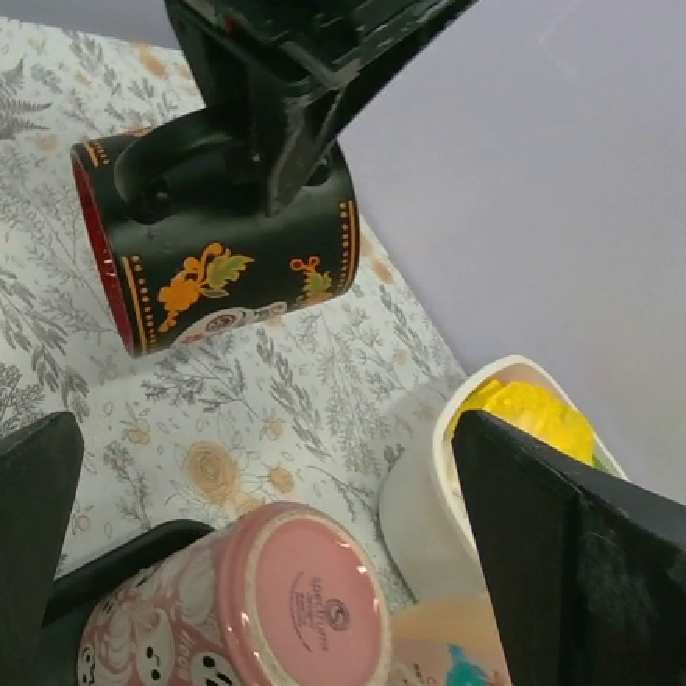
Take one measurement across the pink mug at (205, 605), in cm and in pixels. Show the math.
True span ~ 12.7 cm
Opposite edges: (99, 605), (384, 605)
Apparent span = 384 - 99 = 285 px
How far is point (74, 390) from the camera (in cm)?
37.6
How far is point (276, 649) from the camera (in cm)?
23.2
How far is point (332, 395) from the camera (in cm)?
52.8
